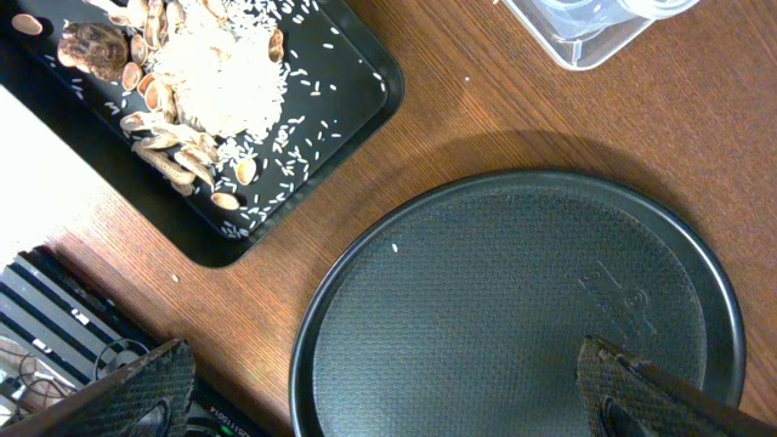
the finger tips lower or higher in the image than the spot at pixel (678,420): Higher
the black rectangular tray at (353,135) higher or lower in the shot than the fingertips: Higher
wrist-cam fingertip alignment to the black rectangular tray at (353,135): Left: 3 centimeters, up: 0 centimeters
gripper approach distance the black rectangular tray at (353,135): 22 centimeters
